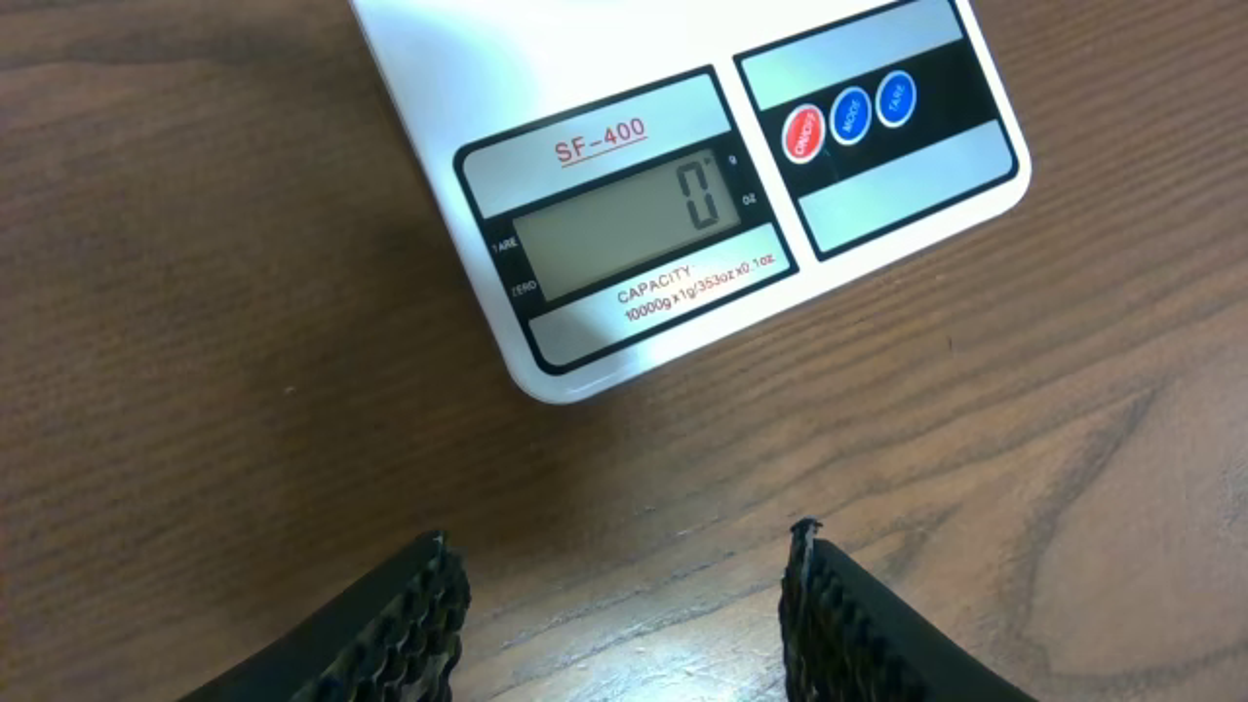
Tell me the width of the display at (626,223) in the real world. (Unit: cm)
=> About 2.0 cm across.
